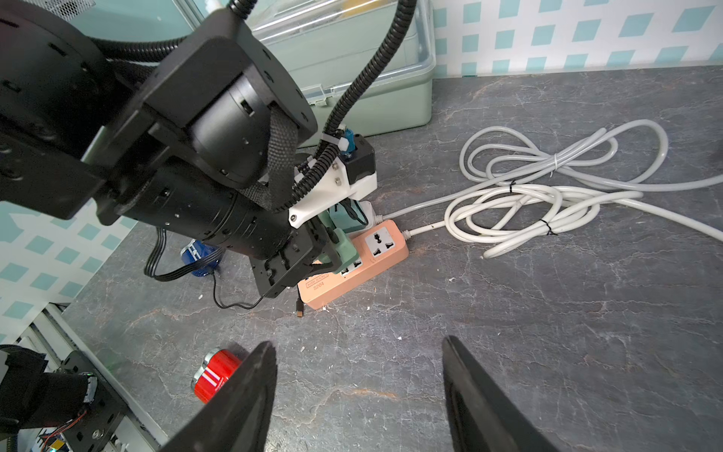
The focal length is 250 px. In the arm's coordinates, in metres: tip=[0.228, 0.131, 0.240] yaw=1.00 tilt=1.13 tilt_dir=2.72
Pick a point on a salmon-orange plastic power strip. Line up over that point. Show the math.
Salmon-orange plastic power strip: at (353, 280)
Where the gripper would land: (420, 401)
Gap right in the image ~ -0.069 m
Gap up in the image ~ 0.126 m
Image right, in the arm's axes = (cos(yaw), sin(yaw)) = (cos(1.00), sin(1.00)) = (0.540, 0.841)
Image up, in the arm's axes = (-sin(yaw), cos(yaw)) = (-0.841, 0.540)
Move = gap right * image right + gap up * image up = -0.069 * (0.540, 0.841) + 0.126 * (-0.841, 0.540) = (-0.143, 0.010) m
Goal = tip + move = (0.228, 0.131) + (-0.143, 0.010) = (0.085, 0.141) m
Distance to move = sqrt((-0.143)**2 + 0.010**2) = 0.143 m
Lined up before the move (within 0.02 m)? 0.143 >= 0.02, so no
